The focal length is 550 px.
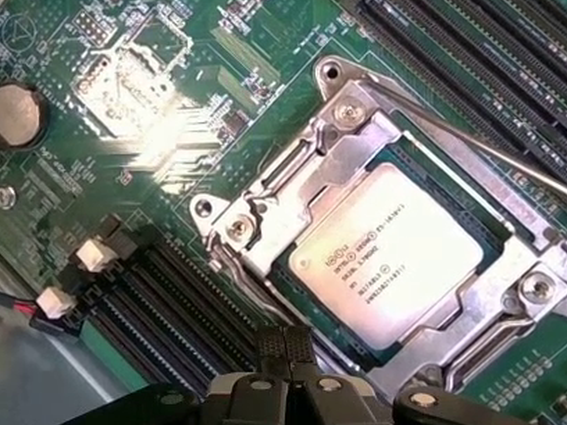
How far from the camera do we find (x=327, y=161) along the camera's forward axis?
153 millimetres

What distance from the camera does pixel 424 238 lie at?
0.497 feet

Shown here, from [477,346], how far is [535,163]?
5.2cm

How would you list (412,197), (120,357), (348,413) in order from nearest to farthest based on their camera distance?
(348,413)
(412,197)
(120,357)

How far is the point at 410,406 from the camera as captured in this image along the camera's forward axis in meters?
0.105

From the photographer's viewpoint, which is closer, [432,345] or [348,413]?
[348,413]

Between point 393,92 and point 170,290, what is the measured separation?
0.088 metres

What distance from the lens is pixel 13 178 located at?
0.174 meters

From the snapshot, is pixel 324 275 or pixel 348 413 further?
pixel 324 275

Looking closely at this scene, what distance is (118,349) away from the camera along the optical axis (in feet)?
0.561

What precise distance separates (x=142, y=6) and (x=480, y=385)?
149mm

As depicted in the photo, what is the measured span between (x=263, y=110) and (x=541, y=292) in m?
0.090

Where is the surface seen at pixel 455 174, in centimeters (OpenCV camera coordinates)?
(4.6, -1.0, 15.1)

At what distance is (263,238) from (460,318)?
0.190 ft

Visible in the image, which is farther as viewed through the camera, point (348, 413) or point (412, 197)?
point (412, 197)

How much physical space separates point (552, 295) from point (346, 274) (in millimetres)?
53

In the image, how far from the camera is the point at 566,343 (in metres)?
0.157

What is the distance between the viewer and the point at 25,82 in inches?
6.68

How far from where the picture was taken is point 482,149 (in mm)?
149

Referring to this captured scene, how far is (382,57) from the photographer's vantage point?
153 millimetres

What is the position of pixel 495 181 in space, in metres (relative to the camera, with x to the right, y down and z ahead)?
(0.057, -0.009, 0.153)

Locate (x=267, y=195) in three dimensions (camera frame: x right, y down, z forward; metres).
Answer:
(-0.005, -0.005, 0.158)

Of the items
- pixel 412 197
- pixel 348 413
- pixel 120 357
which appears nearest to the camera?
pixel 348 413
